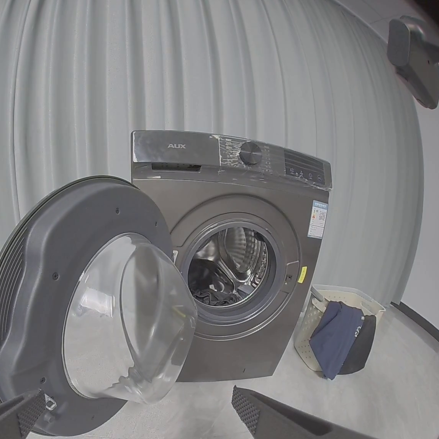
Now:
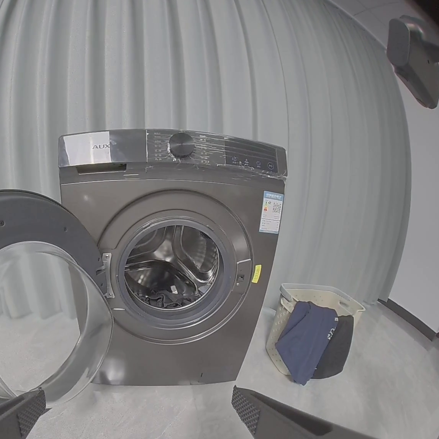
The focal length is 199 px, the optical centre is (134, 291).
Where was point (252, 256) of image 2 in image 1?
[300, 258]
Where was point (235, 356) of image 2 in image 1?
[275, 352]
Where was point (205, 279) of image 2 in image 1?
[243, 279]
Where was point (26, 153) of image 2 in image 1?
[64, 147]
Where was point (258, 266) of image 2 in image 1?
[304, 268]
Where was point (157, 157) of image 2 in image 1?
[229, 162]
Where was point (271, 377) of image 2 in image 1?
[302, 372]
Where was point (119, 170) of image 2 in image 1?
[192, 171]
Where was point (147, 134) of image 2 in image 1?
[219, 140]
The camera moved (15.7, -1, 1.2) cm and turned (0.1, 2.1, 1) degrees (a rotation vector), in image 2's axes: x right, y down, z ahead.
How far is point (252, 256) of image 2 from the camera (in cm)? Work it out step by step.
Match in image 1: (300, 258)
Lens distortion: too large to triangulate
Depth ≈ 50.1 cm
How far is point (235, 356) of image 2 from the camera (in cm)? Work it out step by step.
Match in image 1: (275, 352)
Lens distortion: too large to triangulate
Depth ≈ 65.6 cm
